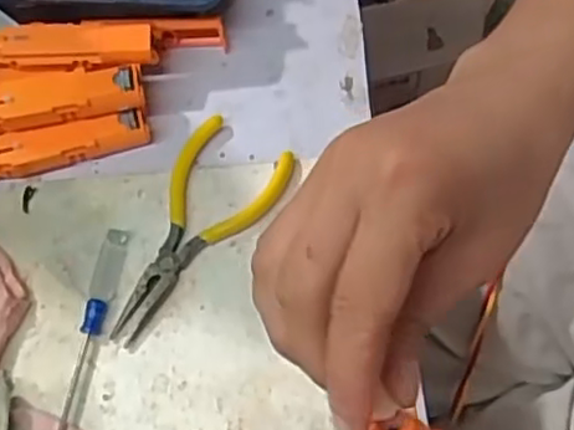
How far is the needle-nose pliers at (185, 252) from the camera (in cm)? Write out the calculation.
Edges: (223, 118), (113, 341)
True size across the view ~ 13.0 cm
Apparent size = sqrt((223 - 113)**2 + (341 - 118)**2) = 249 px
Focal length ~ 790 px
Depth = focal length * true size / apparent size = 790 * 13.0 / 249 = 41.2 cm
